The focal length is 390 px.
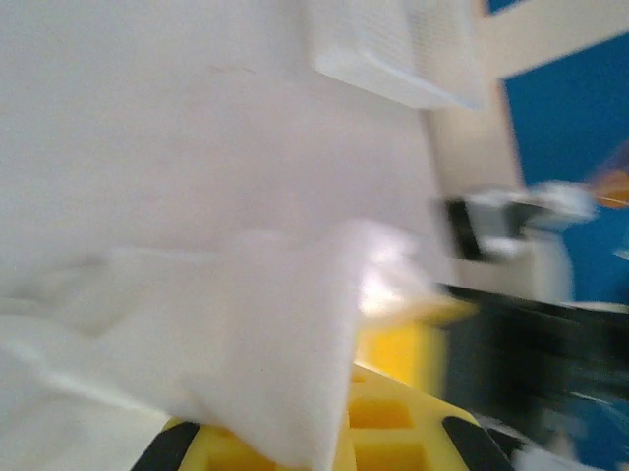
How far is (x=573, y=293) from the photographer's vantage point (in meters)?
0.67

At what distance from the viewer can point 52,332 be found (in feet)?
0.85

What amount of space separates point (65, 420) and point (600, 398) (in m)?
0.33

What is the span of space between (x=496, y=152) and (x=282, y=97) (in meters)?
0.45

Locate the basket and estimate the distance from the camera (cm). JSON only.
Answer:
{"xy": [393, 49], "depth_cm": 66.1}

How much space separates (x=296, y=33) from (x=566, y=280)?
1.978ft

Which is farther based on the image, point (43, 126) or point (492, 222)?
point (43, 126)

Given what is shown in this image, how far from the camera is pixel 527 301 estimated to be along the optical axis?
207 millimetres

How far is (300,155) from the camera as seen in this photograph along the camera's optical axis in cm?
46.7

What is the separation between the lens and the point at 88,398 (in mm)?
266

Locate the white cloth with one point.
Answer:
[265,362]

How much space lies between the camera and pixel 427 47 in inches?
26.89

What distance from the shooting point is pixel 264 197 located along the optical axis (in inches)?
16.51

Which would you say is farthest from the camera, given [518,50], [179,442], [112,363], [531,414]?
[518,50]

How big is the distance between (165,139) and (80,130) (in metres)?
0.07

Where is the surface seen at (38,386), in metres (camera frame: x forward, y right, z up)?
(0.252, -0.182, -0.100)

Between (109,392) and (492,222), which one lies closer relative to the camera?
(492,222)

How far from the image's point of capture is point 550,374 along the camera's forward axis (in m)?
0.18

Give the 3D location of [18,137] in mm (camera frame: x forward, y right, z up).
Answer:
(265, -205, 67)
